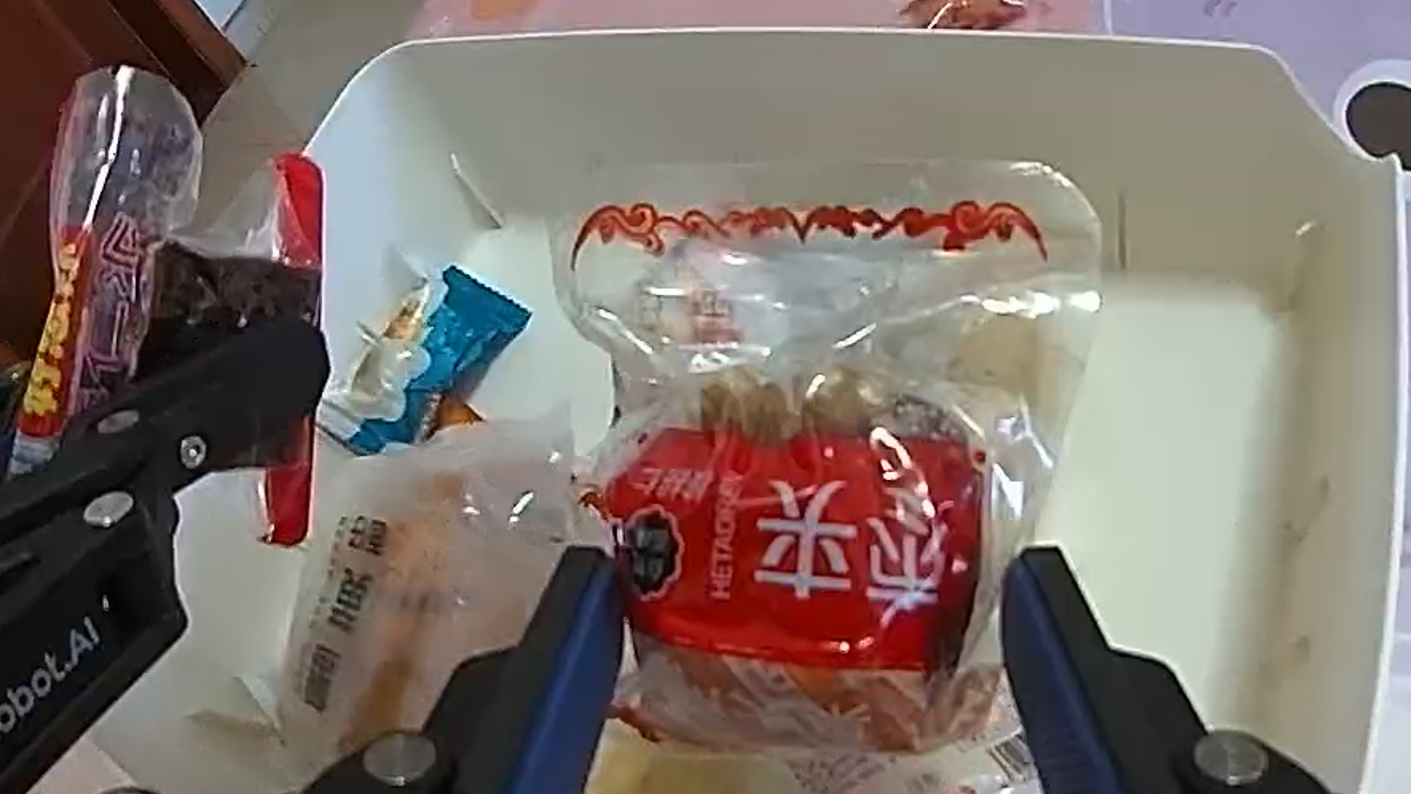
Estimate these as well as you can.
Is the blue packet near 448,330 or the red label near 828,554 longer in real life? the blue packet
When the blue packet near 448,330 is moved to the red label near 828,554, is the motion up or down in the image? down
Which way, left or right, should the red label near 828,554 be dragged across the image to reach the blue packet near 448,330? left
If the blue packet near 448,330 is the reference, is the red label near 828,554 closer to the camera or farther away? closer
